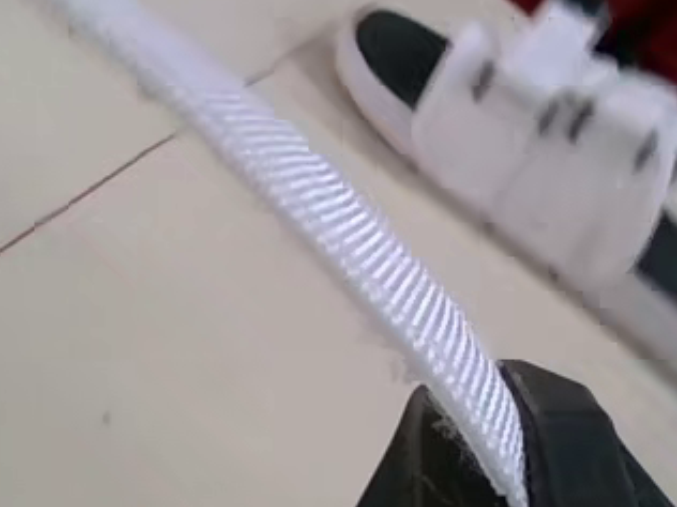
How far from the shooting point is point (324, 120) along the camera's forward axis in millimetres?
332

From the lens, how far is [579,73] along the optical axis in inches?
12.70

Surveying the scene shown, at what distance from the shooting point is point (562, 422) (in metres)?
0.070

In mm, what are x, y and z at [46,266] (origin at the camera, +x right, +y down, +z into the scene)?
(-71, 4, 212)

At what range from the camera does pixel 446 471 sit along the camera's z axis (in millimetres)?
67

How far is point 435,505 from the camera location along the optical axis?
65 millimetres

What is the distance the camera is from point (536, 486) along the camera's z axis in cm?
6.6

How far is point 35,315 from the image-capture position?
200 mm

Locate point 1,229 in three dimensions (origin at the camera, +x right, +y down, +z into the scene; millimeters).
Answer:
(-82, -5, 214)

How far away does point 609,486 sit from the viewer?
0.065m

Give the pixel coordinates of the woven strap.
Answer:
[262,165]

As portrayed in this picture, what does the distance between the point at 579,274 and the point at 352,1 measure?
0.193 meters
